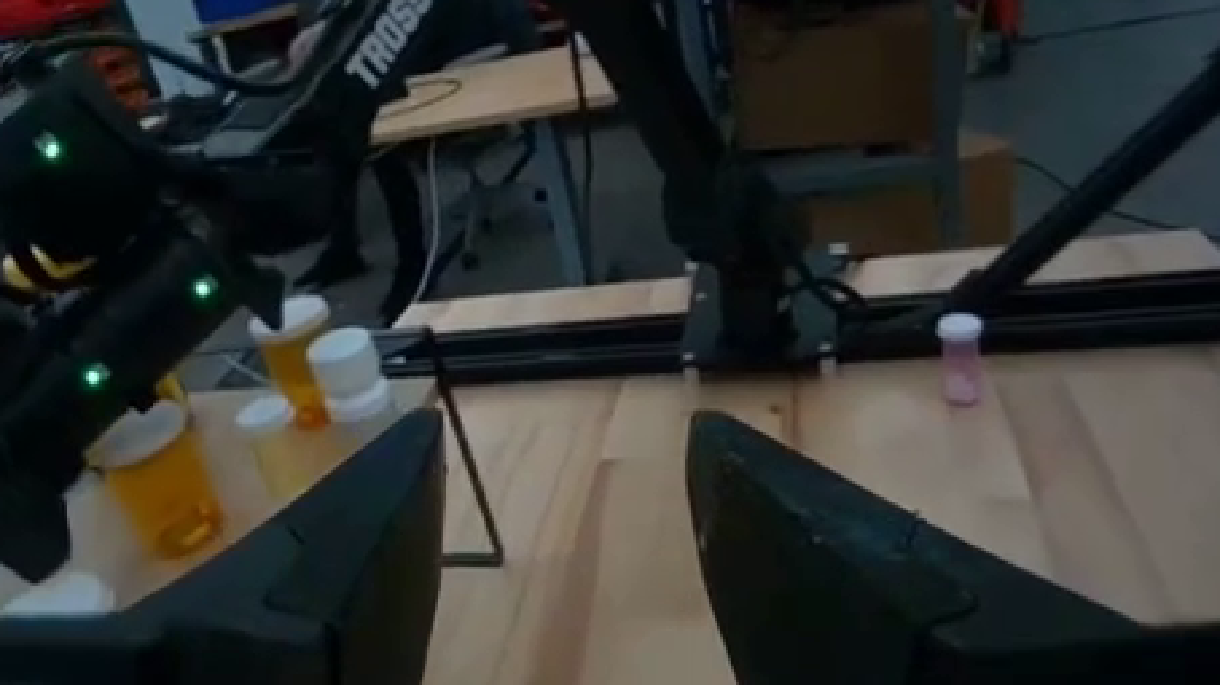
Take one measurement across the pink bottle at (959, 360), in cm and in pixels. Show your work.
Real size ~ 6.7 cm
Edges: (959, 312), (959, 404)
Apparent size = 404 - 312 = 92 px
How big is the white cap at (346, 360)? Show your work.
Real size ~ 3.4 cm
Edges: (312, 372), (376, 351)
Apparent size = sqrt((376 - 312)**2 + (372 - 351)**2) = 67 px
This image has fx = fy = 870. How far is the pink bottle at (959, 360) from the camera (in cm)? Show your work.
Distance from the camera = focal length * real size / apparent size = 870 * 6.7 / 92 = 63.4 cm
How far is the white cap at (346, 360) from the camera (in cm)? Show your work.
Distance from the camera = focal length * real size / apparent size = 870 * 3.4 / 67 = 44.1 cm
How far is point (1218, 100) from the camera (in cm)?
57.0
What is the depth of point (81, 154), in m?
0.351
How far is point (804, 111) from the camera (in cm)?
251.9
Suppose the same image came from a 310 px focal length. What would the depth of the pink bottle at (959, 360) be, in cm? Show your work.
Distance from the camera = focal length * real size / apparent size = 310 * 6.7 / 92 = 22.6 cm
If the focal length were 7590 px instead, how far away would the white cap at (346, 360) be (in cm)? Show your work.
Distance from the camera = focal length * real size / apparent size = 7590 * 3.4 / 67 = 385.2 cm
